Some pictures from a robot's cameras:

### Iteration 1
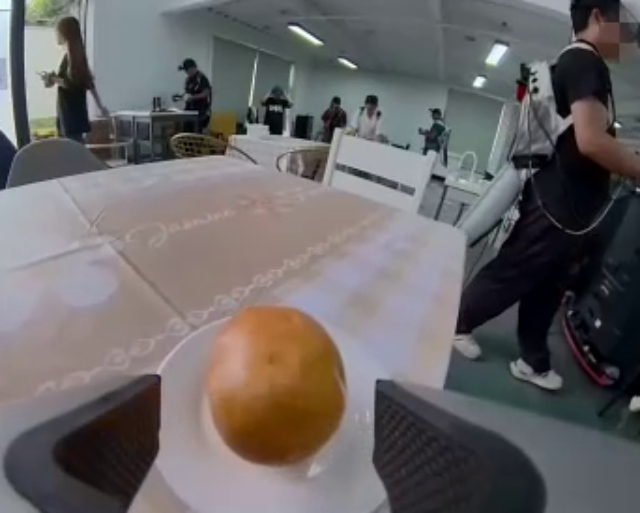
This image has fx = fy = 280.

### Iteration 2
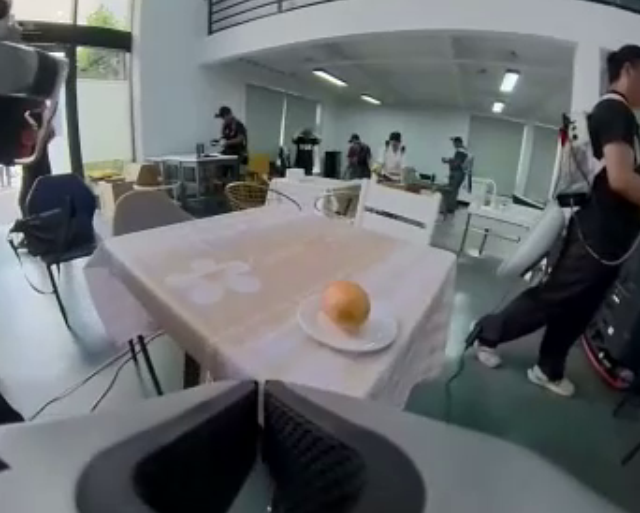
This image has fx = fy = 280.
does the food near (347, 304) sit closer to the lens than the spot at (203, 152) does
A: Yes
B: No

A

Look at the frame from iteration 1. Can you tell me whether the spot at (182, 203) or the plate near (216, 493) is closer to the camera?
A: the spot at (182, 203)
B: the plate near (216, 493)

B

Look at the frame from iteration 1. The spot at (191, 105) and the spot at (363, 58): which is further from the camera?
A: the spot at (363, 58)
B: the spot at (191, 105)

A

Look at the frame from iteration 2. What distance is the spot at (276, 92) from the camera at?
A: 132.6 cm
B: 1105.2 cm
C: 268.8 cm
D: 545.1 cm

D

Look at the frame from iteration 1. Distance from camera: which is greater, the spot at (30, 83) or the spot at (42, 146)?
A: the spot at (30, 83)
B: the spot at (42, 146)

A

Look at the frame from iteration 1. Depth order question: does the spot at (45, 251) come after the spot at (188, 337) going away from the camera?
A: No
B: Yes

B

